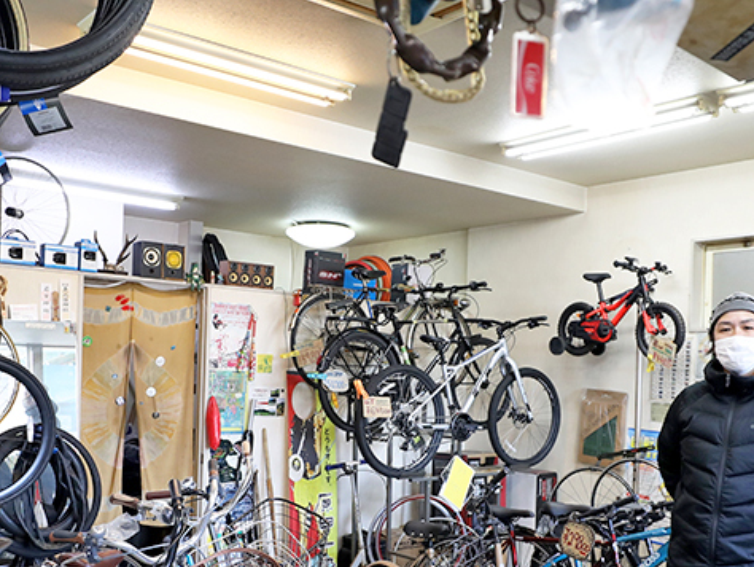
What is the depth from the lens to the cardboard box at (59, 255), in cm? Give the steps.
Edge pixels: (40, 255), (79, 258)
Physical size across the line of sight ≈ 22.4 cm
Size in pixels = √((79 − 40)² + (258 − 255)²) = 39 px
Focal length ≈ 810 px
Distance = focal length × physical size ÷ size in pixels = 810 × 22.4 ÷ 39 = 465.2 cm
